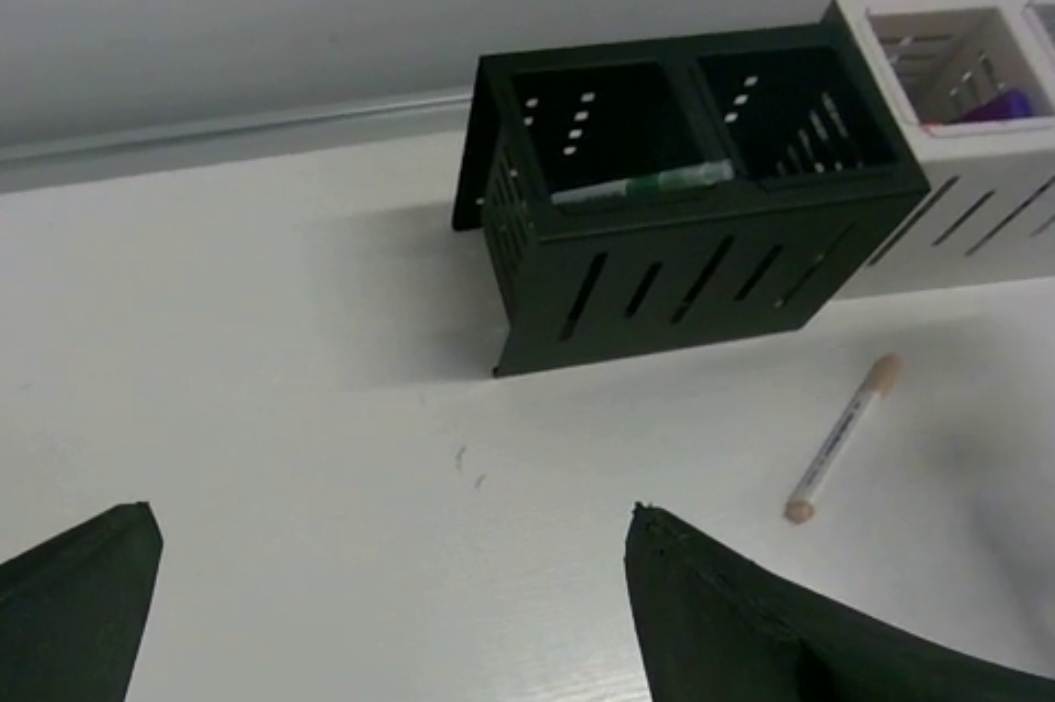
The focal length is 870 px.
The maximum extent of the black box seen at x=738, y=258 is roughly 0.236 m.
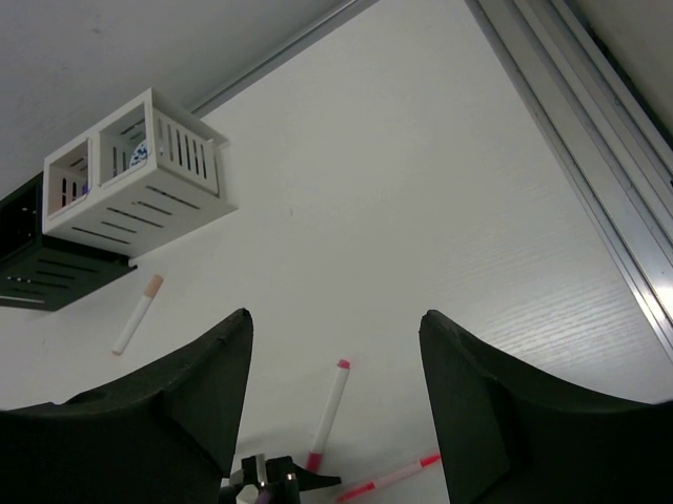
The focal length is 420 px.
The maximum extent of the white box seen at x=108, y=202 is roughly 0.237 m.
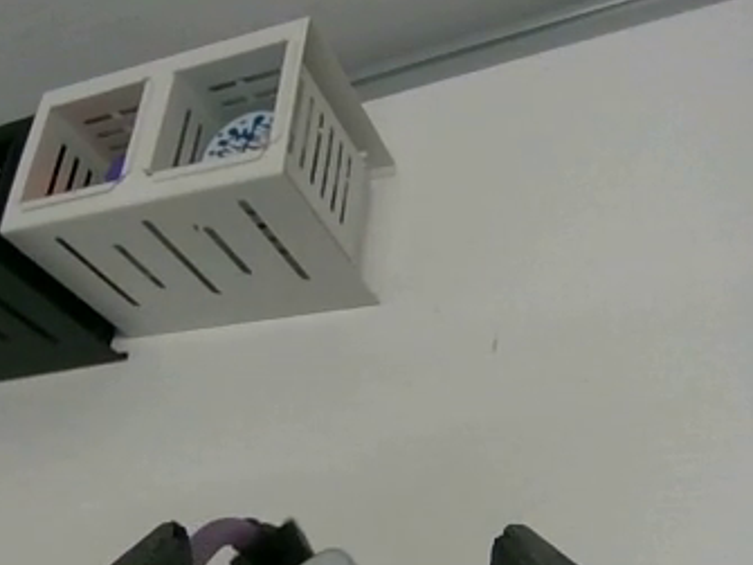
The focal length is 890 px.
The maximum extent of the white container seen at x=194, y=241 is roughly 0.237 m.
